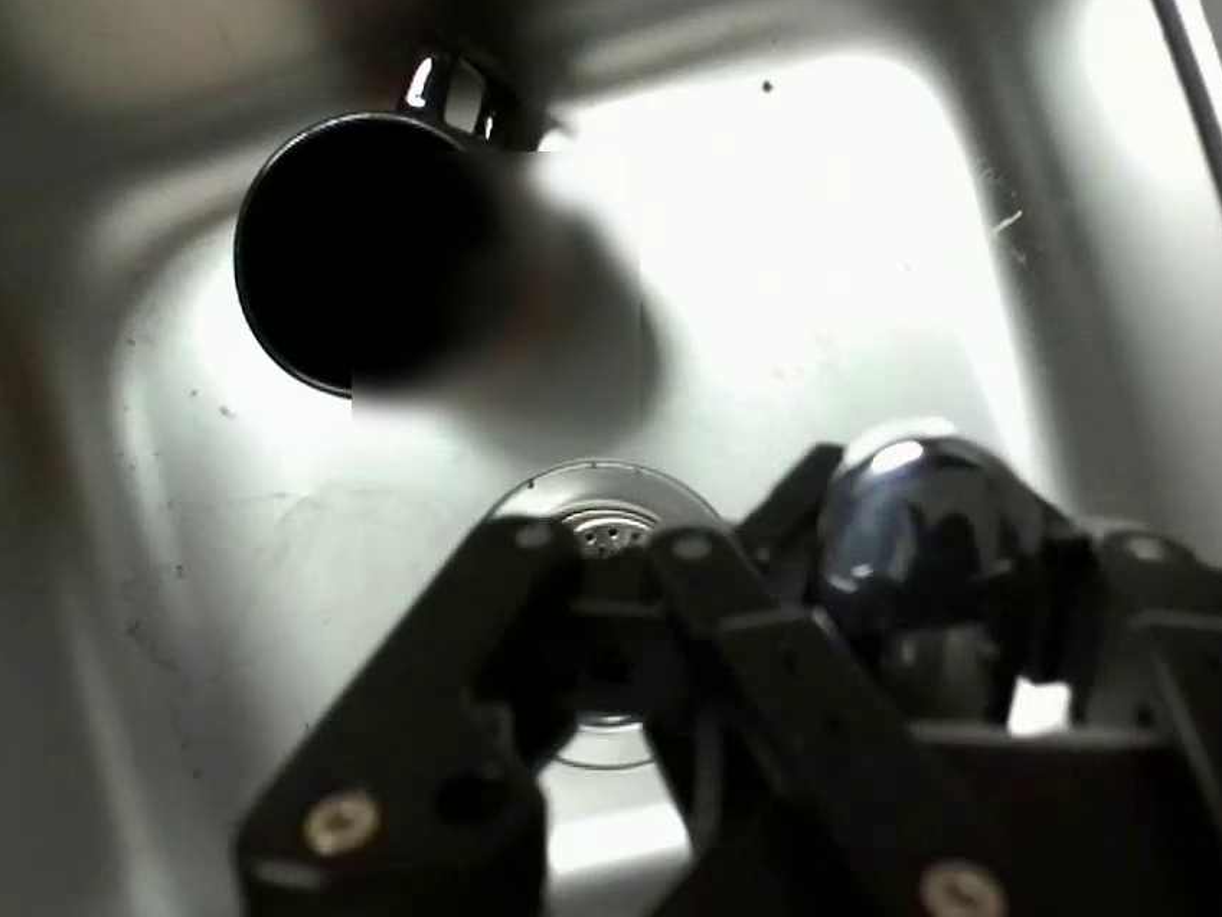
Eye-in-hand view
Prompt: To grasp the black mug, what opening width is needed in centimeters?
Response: That'd be about 9.2cm.

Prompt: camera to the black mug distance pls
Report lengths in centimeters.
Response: About 32.5cm from the camera.

